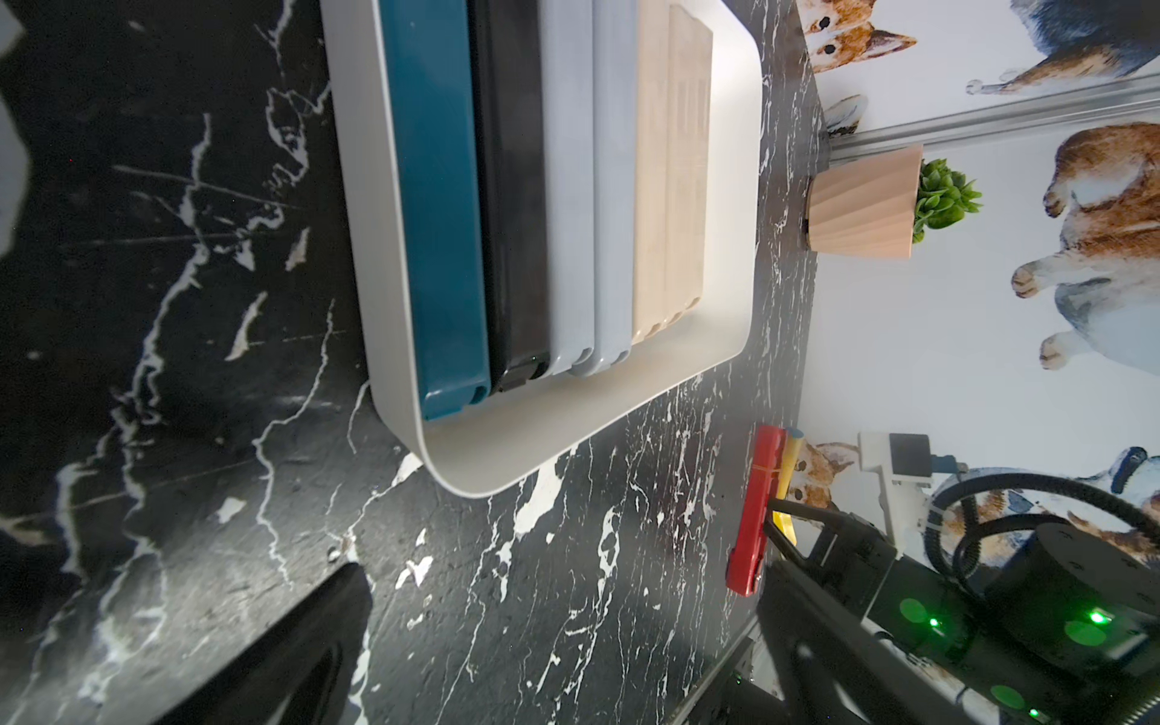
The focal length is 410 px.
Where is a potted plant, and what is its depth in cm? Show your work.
Location: (876, 202)
Endpoints: (878, 155), (904, 257)
Apparent span = √((904 − 878)² + (257 − 155)²) = 105 px
Actual span ≈ 12.7 cm
Distance from the camera = focal length × actual span / apparent span = 410 × 12.7 / 105 = 49.6 cm
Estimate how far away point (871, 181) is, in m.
0.51
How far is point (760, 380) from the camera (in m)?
0.48
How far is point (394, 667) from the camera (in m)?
0.15
